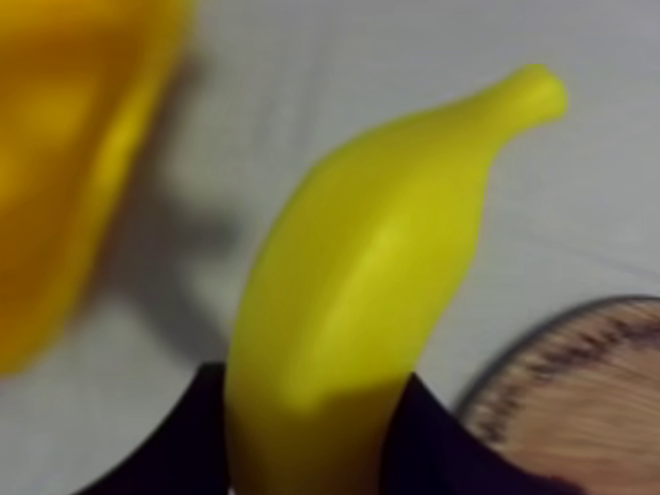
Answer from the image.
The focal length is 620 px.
Can you tell how far the wooden board near (638,418) is from the camera? In cm, please. Around 38.2 centimetres.
How far is the spot at (292,29) from where the picture was taken? In cm, please. Around 35.0 centimetres.
What's the camera's distance to the spot at (120,95)? In cm, please. Around 31.8 centimetres.
Can you tell how far the spot at (647,393) is from the camera? In cm, please. Around 38.4 centimetres.
Which of these two is further from the camera: the spot at (606,329), the spot at (45,221)? The spot at (606,329).
